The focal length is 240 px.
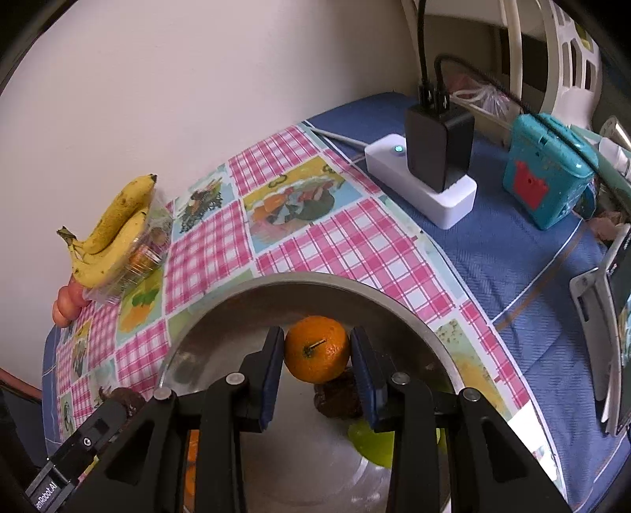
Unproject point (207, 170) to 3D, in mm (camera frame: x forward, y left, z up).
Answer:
(361, 184, 172)

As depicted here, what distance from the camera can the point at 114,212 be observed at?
24.3 cm

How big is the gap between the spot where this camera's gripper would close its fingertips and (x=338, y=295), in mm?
37

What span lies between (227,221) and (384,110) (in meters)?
0.293

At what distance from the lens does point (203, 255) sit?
9.94 inches

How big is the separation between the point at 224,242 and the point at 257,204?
60 millimetres

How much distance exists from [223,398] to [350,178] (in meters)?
0.232

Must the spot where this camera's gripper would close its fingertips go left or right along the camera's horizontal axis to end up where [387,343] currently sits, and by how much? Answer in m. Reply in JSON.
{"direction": "right", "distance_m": 0.046}

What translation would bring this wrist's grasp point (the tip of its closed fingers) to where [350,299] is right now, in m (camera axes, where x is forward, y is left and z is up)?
(0.022, -0.022, 0.019)

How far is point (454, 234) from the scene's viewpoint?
17.7 cm

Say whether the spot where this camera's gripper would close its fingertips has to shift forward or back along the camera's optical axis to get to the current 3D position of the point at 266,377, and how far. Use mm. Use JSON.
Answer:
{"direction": "back", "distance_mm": 46}

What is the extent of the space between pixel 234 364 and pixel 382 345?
12.0 cm

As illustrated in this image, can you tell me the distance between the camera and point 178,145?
30.9 cm

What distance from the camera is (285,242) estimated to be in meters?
0.216

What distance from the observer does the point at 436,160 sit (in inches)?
5.82

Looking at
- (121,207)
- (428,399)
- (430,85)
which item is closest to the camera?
(428,399)

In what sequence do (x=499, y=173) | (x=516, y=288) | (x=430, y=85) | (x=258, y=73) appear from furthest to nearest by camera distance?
(x=258, y=73)
(x=499, y=173)
(x=516, y=288)
(x=430, y=85)

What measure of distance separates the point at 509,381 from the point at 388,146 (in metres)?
0.233

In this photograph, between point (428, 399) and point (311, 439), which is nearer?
point (428, 399)

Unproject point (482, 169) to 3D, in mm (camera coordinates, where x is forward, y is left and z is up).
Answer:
(200, -183, 110)

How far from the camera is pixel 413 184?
185 mm

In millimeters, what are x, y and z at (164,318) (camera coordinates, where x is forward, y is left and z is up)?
(226, 165, -52)

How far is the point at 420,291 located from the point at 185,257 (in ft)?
0.848

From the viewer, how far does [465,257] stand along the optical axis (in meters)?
0.162

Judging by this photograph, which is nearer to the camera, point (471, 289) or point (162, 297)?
point (471, 289)

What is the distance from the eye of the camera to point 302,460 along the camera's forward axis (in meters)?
0.133

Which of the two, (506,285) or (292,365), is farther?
(506,285)
